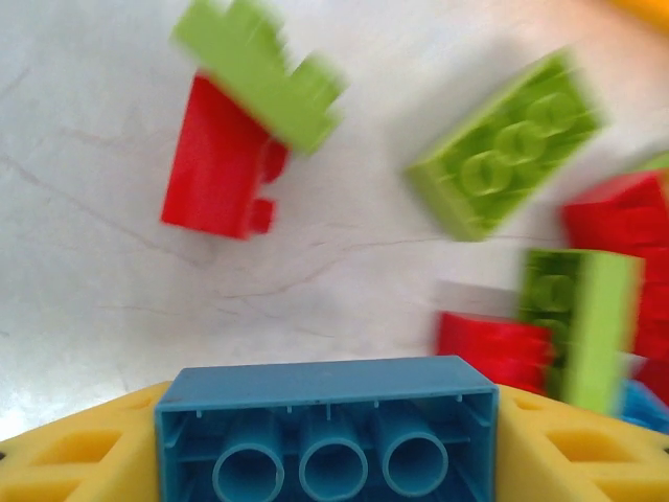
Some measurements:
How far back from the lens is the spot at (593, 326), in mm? Roughly 131 mm from the viewpoint.
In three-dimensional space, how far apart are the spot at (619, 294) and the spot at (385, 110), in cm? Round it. 10 cm
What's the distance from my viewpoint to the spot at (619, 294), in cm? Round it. Roughly 13 cm from the viewpoint.
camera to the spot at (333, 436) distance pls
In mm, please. The depth is 69 mm.
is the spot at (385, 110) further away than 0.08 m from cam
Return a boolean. True
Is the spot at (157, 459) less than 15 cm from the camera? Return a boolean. True
